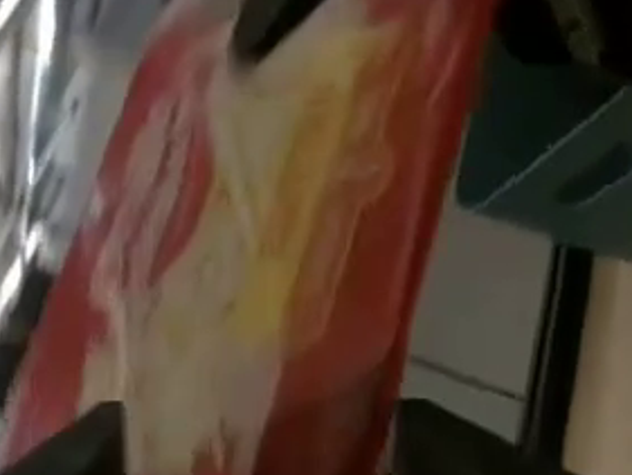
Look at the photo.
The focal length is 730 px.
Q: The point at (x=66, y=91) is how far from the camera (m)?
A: 4.471m or so.
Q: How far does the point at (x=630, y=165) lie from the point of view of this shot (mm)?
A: Estimated at 392mm.
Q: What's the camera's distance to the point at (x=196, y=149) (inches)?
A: I'd estimate 6.1in.
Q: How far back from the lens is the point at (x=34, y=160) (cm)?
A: I'd estimate 426.4cm.
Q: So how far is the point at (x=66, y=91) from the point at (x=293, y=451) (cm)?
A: Close to 473.3cm.
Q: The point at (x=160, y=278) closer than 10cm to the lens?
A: No
